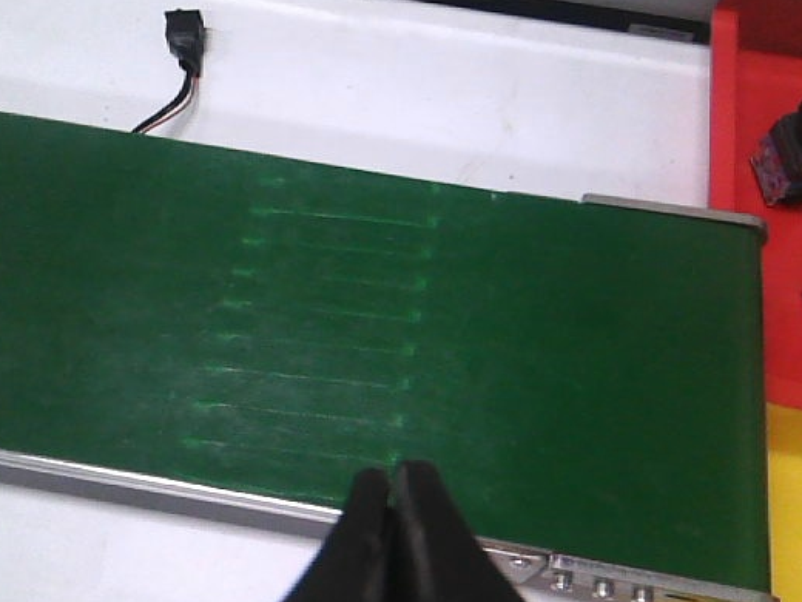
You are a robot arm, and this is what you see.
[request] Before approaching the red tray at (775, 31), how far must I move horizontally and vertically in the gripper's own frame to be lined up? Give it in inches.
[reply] right by 8.4; up by 2.8
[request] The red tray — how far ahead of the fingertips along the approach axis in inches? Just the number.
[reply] 14.6
